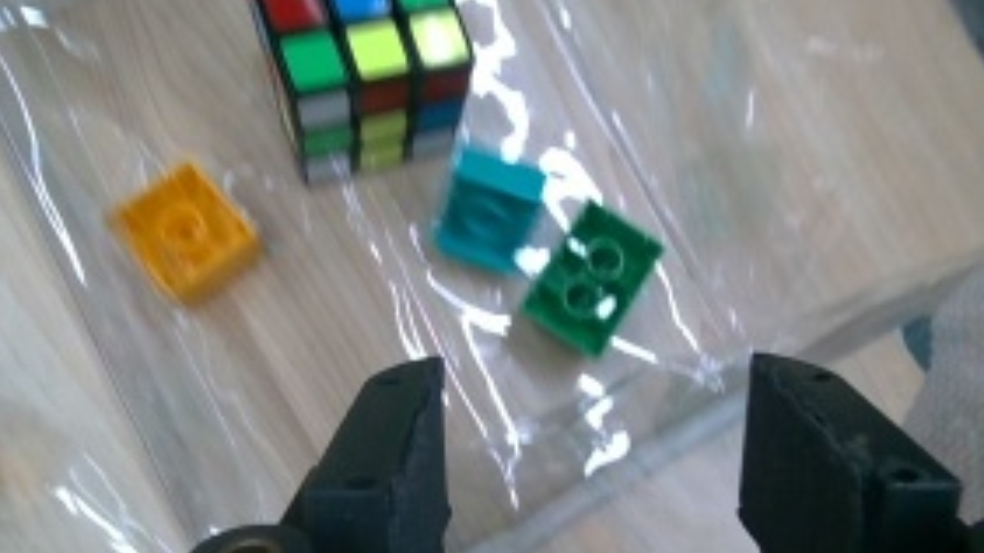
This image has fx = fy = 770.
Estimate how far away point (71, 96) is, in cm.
25.1
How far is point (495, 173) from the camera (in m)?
0.251
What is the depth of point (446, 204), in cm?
26.9
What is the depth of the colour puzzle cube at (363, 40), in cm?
21.9
